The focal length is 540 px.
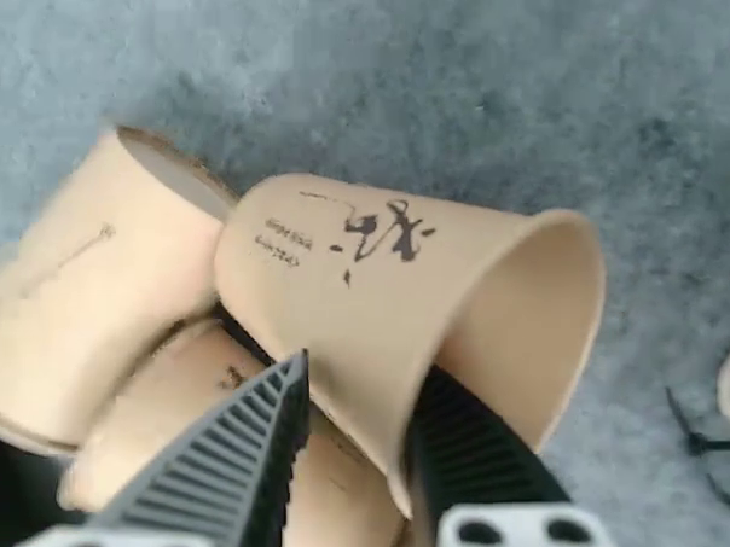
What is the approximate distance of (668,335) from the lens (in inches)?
6.96

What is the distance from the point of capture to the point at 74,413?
0.163 metres

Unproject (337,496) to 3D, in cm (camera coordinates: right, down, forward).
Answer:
(-0.8, 6.8, 16.5)

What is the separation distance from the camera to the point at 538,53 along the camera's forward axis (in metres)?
0.173

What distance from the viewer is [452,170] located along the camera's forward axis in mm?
186

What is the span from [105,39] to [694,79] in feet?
0.677

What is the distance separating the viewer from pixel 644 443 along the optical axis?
0.184 meters

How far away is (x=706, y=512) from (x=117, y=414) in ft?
0.624

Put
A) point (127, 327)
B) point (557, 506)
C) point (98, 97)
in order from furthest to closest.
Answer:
1. point (98, 97)
2. point (127, 327)
3. point (557, 506)

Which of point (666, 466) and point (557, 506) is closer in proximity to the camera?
point (557, 506)

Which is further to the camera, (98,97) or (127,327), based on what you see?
(98,97)

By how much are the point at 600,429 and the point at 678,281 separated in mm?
56

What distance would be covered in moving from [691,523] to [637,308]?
7.6 cm

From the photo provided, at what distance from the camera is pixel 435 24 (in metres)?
0.180

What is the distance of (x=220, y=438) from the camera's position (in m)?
0.096

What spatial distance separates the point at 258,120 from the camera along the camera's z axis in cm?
20.2

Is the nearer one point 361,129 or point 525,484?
point 525,484

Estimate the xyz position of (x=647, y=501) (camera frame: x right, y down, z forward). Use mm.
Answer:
(96, 78, 186)

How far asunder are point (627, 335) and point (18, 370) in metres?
0.189

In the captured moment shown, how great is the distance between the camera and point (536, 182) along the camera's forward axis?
0.588ft

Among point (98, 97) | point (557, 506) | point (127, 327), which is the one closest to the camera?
point (557, 506)

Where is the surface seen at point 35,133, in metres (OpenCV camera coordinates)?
(-0.137, -0.058, 0.228)

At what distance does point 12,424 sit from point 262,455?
10.8cm
